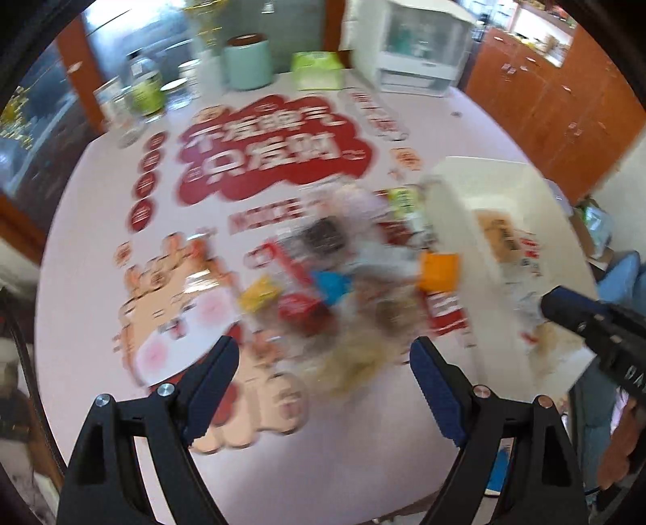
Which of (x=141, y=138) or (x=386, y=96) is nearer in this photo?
(x=141, y=138)

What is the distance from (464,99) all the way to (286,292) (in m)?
0.745

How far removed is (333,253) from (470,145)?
40.9cm

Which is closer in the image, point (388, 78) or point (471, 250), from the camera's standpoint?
point (471, 250)

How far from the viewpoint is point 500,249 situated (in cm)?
25.8

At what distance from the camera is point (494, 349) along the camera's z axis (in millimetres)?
206

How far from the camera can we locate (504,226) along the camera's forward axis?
27.2 centimetres

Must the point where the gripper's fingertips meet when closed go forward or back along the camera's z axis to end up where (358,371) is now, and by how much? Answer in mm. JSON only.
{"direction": "forward", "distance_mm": 82}

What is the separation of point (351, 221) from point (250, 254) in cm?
12.4

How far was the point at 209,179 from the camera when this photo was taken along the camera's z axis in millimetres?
330

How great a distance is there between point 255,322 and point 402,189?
0.254m

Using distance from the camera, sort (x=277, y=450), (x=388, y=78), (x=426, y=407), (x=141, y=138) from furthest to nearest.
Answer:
(x=388, y=78), (x=141, y=138), (x=426, y=407), (x=277, y=450)

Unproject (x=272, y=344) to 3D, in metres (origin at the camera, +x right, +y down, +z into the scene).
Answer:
(-0.051, 0.074, 0.249)

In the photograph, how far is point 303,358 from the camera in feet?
0.720

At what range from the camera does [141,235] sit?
29.0 centimetres

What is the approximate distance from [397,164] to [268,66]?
0.394m

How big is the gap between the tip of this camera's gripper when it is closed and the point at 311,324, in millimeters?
99

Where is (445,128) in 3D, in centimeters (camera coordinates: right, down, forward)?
(26.7, -31.3, 42.0)

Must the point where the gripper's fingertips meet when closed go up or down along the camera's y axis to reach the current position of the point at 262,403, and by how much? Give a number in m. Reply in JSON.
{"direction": "down", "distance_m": 0.098}

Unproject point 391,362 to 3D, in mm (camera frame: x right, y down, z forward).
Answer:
(75, 95, 246)

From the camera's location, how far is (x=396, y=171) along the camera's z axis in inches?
13.82

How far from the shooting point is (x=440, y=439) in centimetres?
21.3

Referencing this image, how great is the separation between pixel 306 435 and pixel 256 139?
0.430 meters

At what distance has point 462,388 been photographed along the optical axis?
0.070m

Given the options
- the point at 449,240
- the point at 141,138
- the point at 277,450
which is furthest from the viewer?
the point at 141,138

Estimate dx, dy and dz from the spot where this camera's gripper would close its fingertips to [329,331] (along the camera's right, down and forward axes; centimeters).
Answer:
(0.7, 1.8, 9.1)

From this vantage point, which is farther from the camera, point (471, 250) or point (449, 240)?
point (449, 240)
